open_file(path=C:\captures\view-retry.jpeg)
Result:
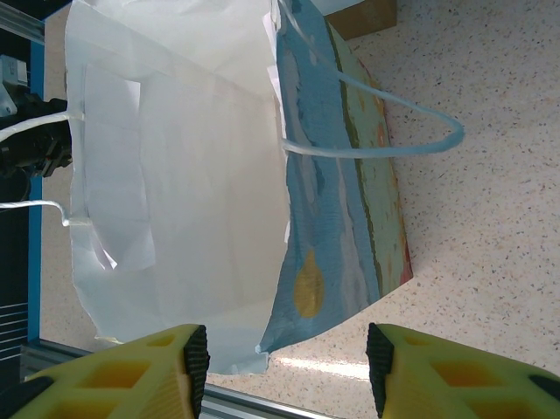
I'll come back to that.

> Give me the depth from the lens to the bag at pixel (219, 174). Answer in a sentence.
From the viewpoint of this photo, the bag at pixel (219, 174) is 0.306 meters away.
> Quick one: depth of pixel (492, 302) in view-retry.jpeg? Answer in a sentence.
The distance from the camera to pixel (492, 302) in view-retry.jpeg is 0.313 meters.
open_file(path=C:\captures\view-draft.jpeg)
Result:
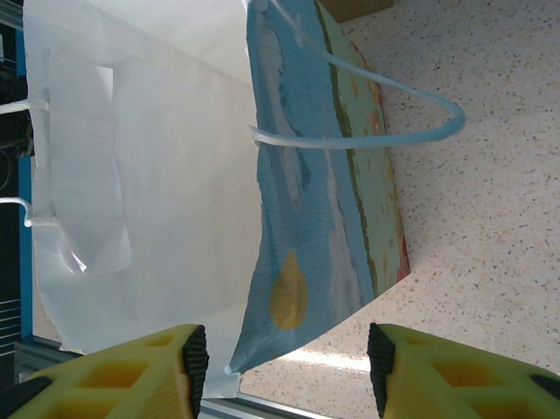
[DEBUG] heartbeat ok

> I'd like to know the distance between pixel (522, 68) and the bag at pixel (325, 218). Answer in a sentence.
distance from pixel (522, 68) to the bag at pixel (325, 218) is roughly 0.252 meters
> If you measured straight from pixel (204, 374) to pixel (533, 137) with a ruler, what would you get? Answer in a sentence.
Taking depth into account, pixel (204, 374) and pixel (533, 137) are 0.320 meters apart.
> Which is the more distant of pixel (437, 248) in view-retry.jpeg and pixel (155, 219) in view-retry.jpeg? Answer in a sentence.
Depth comparison of pixel (437, 248) in view-retry.jpeg and pixel (155, 219) in view-retry.jpeg: the farther is pixel (437, 248) in view-retry.jpeg.
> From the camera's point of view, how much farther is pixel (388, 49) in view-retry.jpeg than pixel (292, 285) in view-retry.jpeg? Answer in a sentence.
With pixel (292, 285) in view-retry.jpeg set to zero depth, pixel (388, 49) in view-retry.jpeg sits at 0.240 meters.
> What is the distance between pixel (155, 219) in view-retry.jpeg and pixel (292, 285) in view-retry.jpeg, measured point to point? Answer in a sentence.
The vector from pixel (155, 219) in view-retry.jpeg to pixel (292, 285) in view-retry.jpeg has a length of 0.142 meters.
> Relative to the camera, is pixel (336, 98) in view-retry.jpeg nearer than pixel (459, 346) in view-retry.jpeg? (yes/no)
no
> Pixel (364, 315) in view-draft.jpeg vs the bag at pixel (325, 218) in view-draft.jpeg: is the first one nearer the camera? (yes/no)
no
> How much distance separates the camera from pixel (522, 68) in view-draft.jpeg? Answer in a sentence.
The image puts pixel (522, 68) in view-draft.jpeg at a depth of 0.289 meters.
